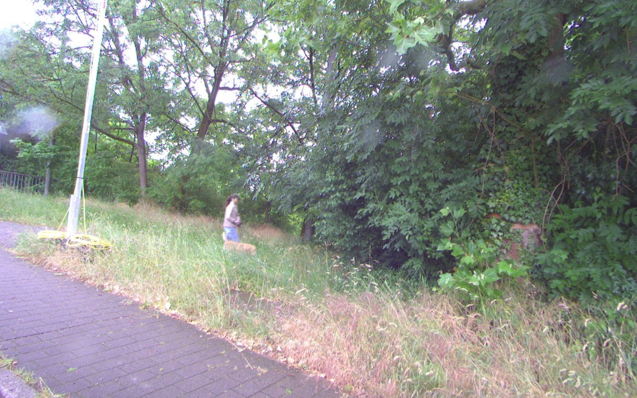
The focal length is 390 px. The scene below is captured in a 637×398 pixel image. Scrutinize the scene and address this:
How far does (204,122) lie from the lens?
16.5 metres

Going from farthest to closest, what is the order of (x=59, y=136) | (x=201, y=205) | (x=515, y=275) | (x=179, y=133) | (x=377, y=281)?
(x=59, y=136), (x=179, y=133), (x=201, y=205), (x=377, y=281), (x=515, y=275)

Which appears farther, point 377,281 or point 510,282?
point 377,281

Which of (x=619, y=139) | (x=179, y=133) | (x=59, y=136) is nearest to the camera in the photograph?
(x=619, y=139)

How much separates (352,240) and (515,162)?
2485mm

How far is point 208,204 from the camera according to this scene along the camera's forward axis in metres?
16.7

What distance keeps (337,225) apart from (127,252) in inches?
126

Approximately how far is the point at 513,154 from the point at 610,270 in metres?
1.42

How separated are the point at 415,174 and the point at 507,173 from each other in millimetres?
965

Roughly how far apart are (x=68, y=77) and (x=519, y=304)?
53.8ft

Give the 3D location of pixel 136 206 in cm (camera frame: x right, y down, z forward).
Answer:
(-772, 31, 1670)

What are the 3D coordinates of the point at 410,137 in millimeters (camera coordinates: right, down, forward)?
(1071, -677, 4525)

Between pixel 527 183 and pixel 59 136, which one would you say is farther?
pixel 59 136

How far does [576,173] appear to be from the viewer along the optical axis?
367 centimetres

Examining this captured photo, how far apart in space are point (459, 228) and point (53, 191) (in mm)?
20523

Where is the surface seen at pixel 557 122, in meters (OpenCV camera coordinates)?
(2.26, -0.69, 3.66)

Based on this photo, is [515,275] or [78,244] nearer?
[515,275]

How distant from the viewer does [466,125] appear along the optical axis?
184 inches

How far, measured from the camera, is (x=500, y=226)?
4.13 m

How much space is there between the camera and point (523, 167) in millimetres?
4082

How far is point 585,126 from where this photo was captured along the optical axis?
9.94 ft

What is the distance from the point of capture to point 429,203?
4575mm

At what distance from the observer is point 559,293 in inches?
149
